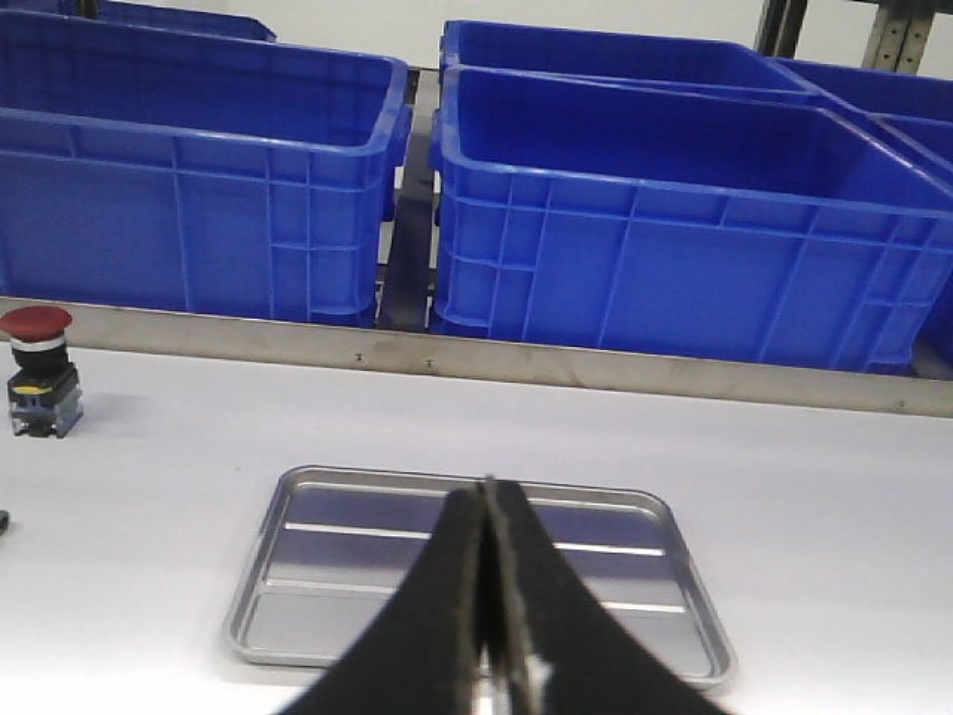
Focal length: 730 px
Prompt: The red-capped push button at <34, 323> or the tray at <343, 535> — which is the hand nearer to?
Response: Closer one's the tray.

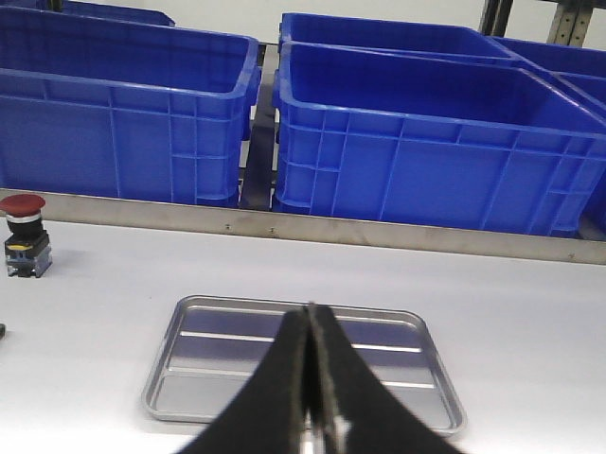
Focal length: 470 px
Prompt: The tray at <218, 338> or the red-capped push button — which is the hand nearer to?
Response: Closer one's the tray.

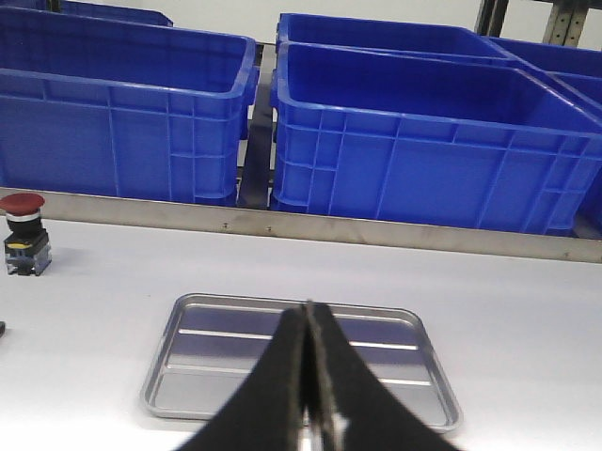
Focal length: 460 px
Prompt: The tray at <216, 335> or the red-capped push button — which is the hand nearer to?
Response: Closer one's the tray.

